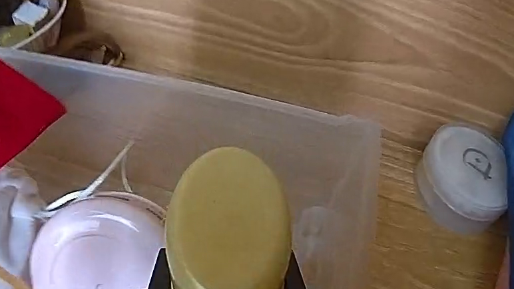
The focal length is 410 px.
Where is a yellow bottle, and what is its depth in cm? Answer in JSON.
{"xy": [226, 217], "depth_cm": 8.1}
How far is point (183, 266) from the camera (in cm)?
7.7
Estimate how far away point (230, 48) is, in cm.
25.2
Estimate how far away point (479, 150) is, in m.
0.212
